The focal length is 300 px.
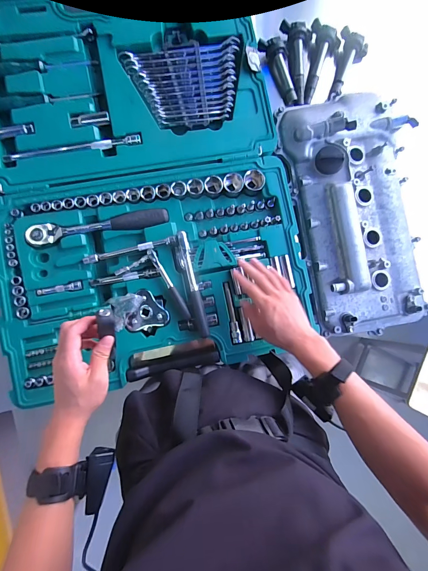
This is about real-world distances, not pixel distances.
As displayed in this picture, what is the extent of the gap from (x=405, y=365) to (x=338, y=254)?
117.6 centimetres

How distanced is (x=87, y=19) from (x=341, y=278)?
0.690 m

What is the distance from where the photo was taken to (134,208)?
0.570m

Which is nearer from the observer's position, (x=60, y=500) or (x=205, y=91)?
(x=60, y=500)

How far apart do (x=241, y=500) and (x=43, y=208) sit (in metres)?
0.541

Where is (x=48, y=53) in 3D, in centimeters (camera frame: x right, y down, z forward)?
(-31.0, -43.4, 56.8)

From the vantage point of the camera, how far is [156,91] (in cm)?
58.4

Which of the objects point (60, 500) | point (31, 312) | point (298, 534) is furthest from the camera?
point (31, 312)

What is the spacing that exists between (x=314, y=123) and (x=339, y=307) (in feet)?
1.207

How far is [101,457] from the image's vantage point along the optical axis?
1.298 feet

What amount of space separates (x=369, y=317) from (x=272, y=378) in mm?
235

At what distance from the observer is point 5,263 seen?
1.746ft

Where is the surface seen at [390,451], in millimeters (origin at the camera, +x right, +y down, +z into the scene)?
(219, 205, 376)

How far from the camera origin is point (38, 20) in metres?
0.564

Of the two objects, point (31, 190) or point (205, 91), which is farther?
point (205, 91)

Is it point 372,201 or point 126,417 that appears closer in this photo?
point 126,417

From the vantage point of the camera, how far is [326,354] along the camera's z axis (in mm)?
445

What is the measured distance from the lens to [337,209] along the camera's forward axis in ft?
1.932

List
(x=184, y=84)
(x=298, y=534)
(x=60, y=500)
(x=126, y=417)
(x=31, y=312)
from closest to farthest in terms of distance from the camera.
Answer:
(x=298, y=534), (x=60, y=500), (x=126, y=417), (x=31, y=312), (x=184, y=84)

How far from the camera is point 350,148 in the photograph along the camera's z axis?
623 millimetres

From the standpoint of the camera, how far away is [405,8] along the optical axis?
148.8 centimetres

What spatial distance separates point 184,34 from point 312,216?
44.8 centimetres

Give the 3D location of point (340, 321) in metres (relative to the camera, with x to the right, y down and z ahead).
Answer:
(0.249, 0.071, 0.597)
